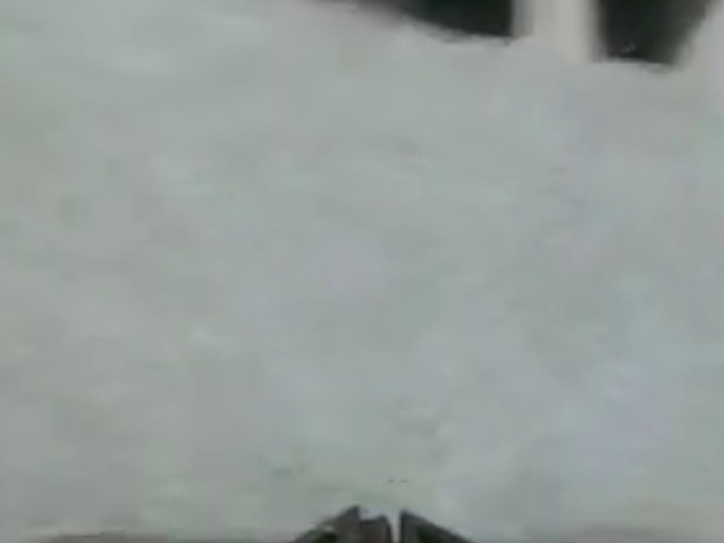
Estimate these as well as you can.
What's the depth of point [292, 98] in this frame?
0.367 m
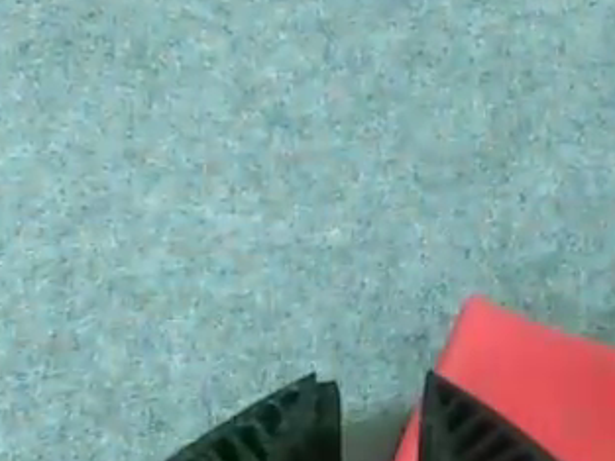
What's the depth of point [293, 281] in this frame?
0.256 m
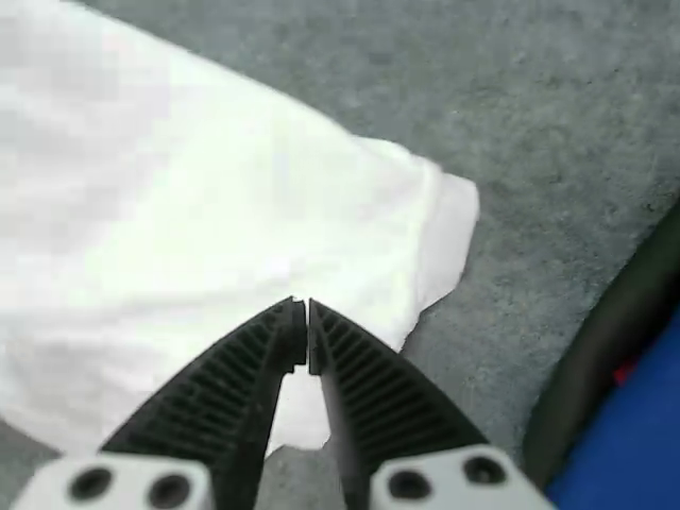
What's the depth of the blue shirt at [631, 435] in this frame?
0.169 m
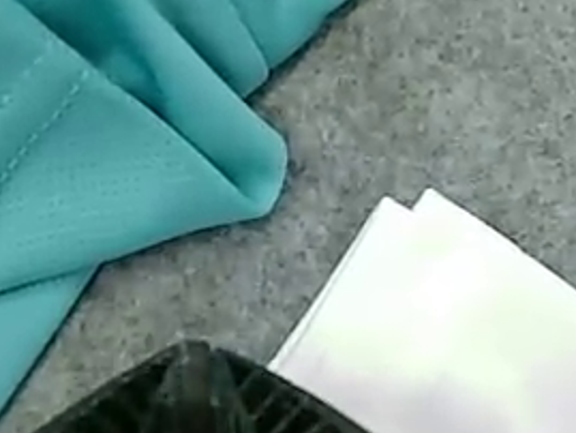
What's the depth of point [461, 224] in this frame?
0.164 m
